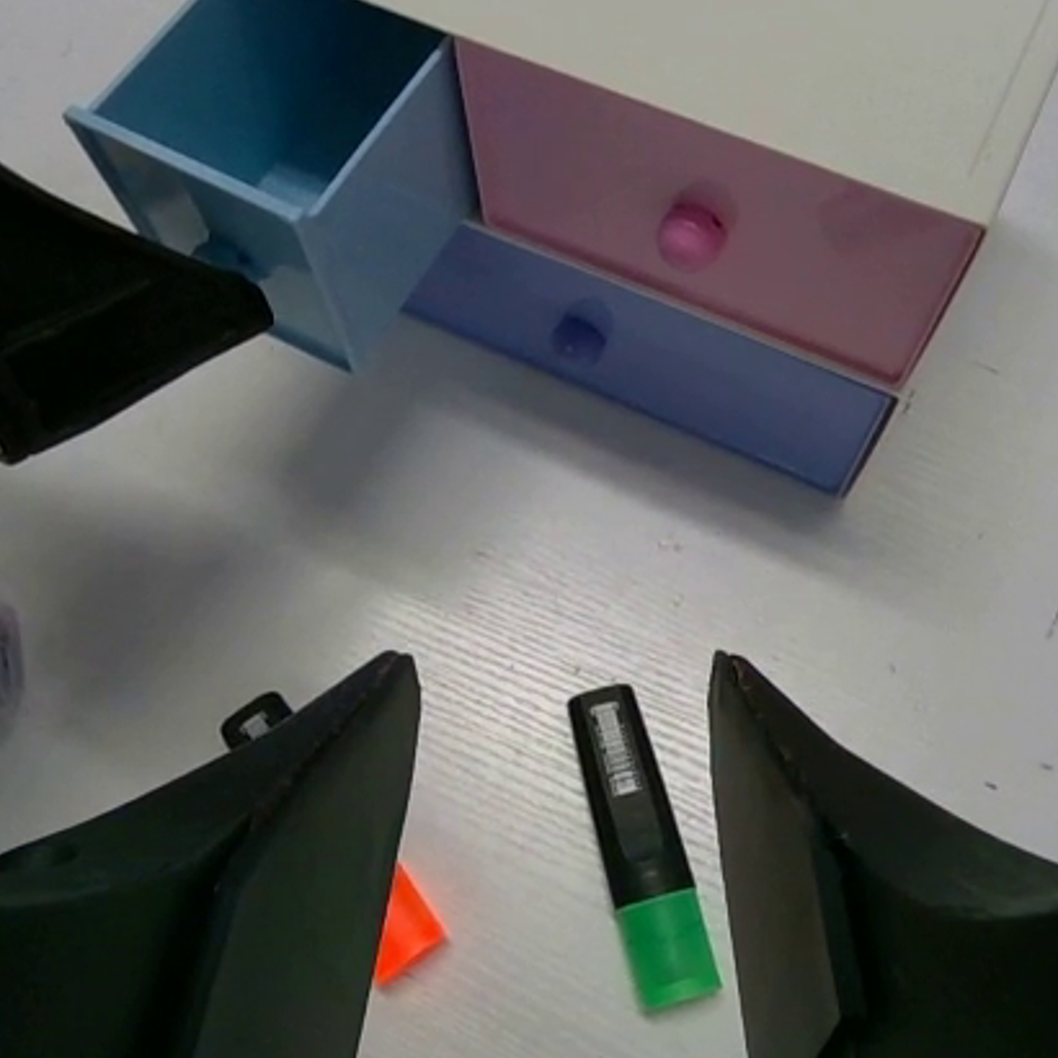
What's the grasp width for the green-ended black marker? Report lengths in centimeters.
2.6 cm
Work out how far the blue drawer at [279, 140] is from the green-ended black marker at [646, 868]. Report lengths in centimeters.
26.8 cm
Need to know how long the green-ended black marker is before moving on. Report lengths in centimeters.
10.4 cm
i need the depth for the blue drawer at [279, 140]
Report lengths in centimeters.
33.3 cm
